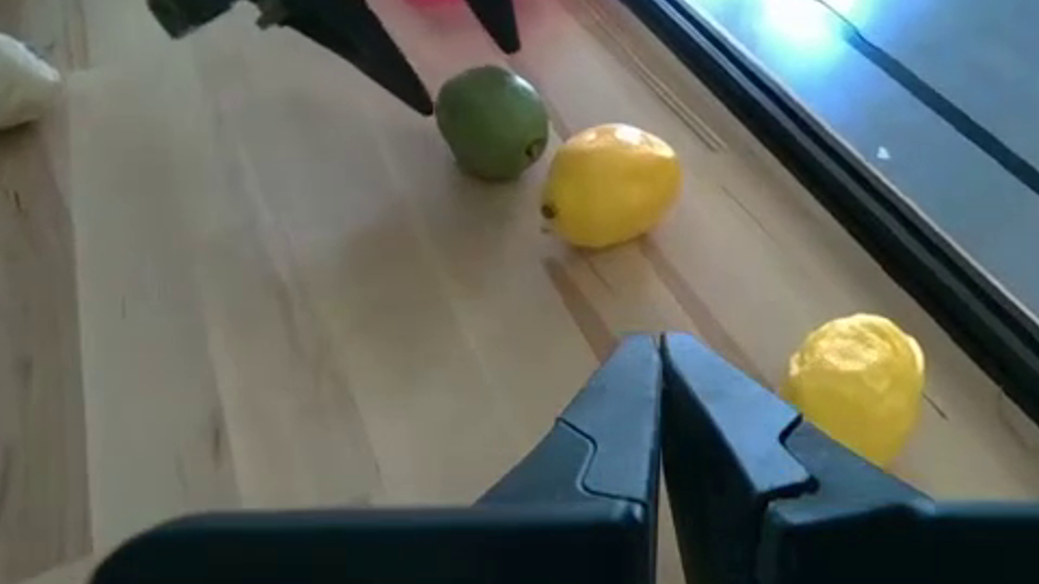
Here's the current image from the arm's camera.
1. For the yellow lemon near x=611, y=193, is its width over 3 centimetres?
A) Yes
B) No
A
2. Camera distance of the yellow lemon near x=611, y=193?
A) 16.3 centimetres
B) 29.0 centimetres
B
